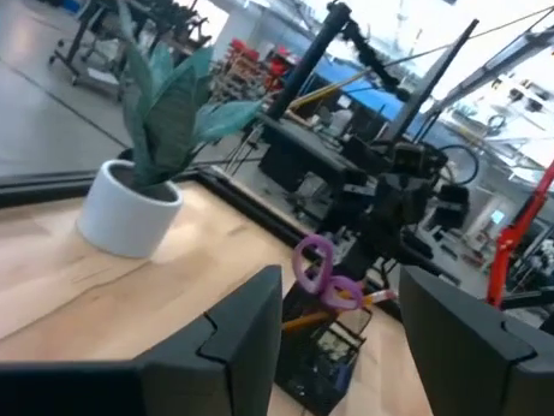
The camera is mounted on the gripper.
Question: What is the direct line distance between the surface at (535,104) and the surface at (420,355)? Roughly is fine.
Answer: Approximately 459 cm.

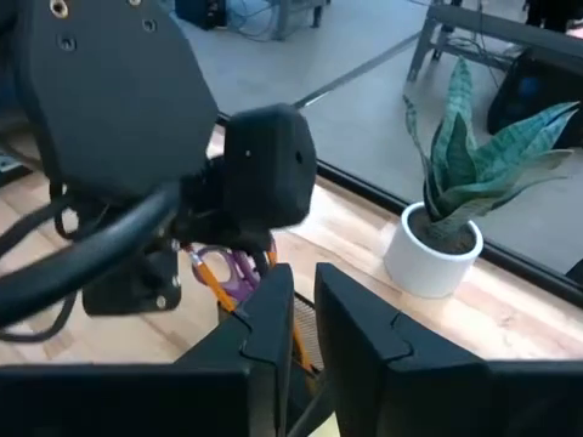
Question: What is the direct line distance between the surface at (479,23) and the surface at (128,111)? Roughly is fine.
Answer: Approximately 307 cm.

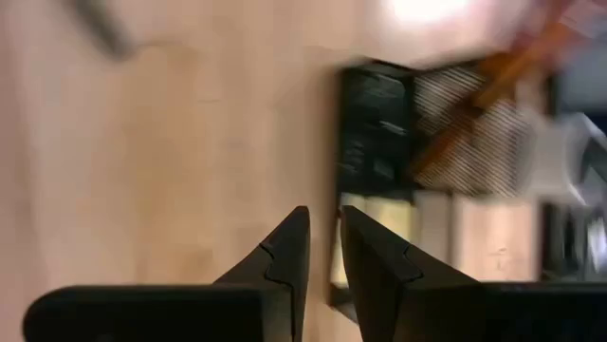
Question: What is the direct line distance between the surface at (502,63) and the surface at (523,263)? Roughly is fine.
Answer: Approximately 37 cm.

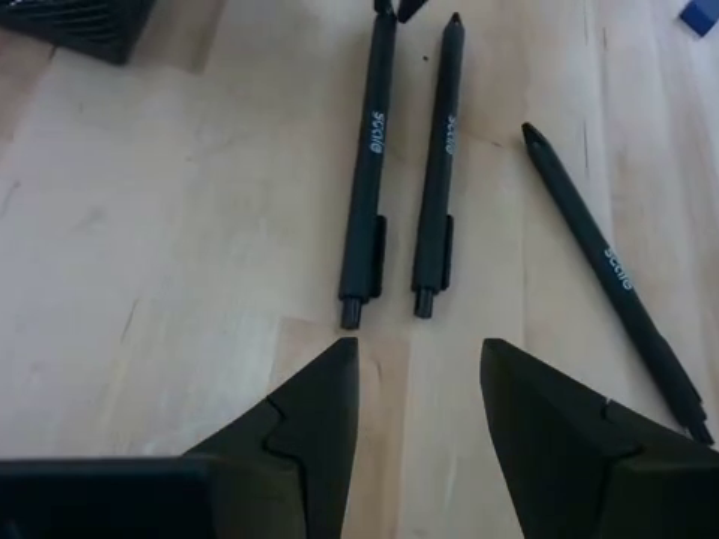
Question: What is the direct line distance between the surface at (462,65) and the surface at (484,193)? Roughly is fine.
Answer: Approximately 7 cm.

